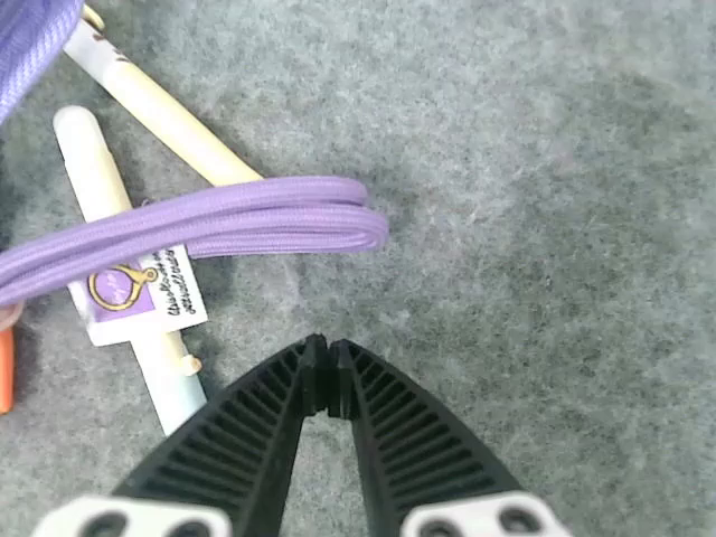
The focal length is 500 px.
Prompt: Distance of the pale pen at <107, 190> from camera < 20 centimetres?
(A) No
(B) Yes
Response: (B)

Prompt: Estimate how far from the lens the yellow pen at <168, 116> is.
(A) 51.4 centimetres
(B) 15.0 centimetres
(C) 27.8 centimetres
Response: (B)

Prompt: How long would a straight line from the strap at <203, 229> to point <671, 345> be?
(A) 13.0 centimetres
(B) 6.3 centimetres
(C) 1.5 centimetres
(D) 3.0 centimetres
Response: (A)

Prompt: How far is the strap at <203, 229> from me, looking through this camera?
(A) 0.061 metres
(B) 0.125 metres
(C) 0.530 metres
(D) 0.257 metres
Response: (B)

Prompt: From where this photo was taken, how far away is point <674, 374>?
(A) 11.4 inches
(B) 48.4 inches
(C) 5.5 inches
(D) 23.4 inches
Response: (C)

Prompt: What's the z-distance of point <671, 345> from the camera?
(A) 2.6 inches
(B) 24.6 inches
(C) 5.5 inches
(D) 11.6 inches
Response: (C)

